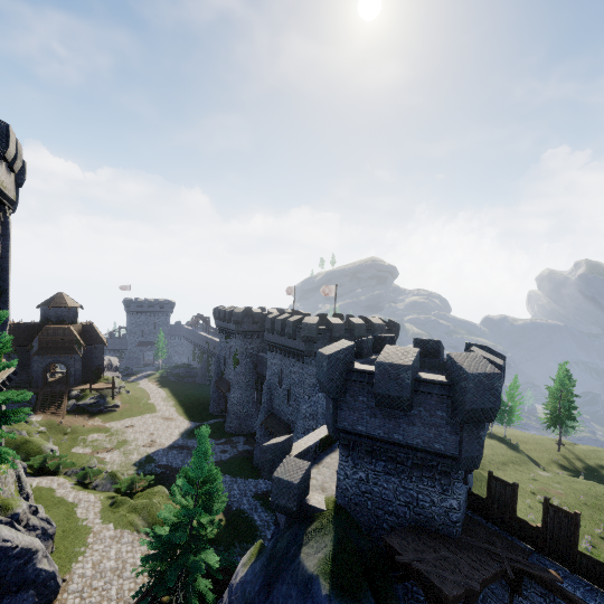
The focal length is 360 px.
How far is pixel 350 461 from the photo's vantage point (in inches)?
589

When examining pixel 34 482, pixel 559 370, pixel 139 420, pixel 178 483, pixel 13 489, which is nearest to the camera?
pixel 178 483

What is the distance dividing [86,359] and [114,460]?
81.2ft

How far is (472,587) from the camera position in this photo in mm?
10506

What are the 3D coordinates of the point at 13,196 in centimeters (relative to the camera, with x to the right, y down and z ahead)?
(-1902, -684, 2402)

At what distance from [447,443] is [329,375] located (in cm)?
495

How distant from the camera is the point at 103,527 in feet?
80.9

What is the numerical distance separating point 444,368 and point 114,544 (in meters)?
24.1

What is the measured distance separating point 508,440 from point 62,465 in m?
56.8

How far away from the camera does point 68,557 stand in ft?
71.1

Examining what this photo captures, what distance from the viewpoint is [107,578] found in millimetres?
20815

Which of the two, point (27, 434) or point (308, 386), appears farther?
point (27, 434)

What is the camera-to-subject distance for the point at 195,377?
78.5m

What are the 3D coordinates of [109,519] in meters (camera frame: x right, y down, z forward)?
(-14.04, 15.99, 25.51)

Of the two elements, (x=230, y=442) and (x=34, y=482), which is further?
(x=230, y=442)

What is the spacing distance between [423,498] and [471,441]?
3.16m

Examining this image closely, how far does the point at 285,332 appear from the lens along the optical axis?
119ft

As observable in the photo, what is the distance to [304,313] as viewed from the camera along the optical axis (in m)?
43.9

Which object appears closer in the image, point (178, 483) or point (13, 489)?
point (178, 483)

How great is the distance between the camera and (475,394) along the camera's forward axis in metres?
11.9

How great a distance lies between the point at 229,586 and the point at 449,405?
14.1 metres

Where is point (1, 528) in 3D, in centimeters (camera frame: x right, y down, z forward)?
(-1381, 1051, 1611)

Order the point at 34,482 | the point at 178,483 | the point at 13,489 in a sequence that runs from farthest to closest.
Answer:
1. the point at 34,482
2. the point at 13,489
3. the point at 178,483
